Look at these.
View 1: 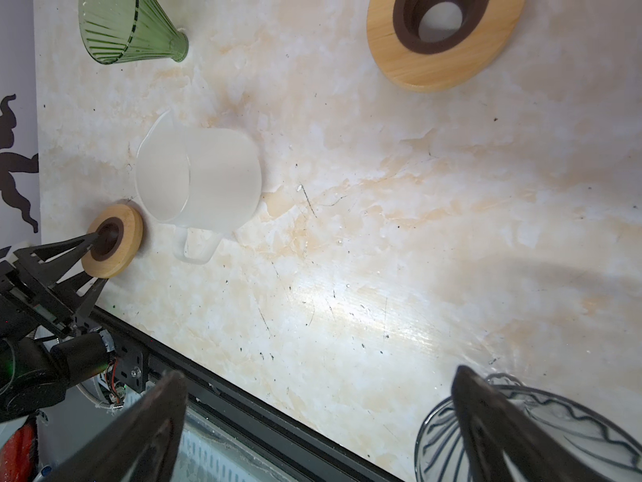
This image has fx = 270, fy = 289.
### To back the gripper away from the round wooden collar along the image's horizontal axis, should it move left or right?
Left.

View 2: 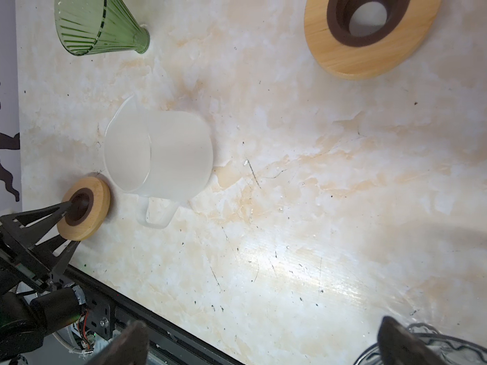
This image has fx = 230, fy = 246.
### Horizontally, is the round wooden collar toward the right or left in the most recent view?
Right.

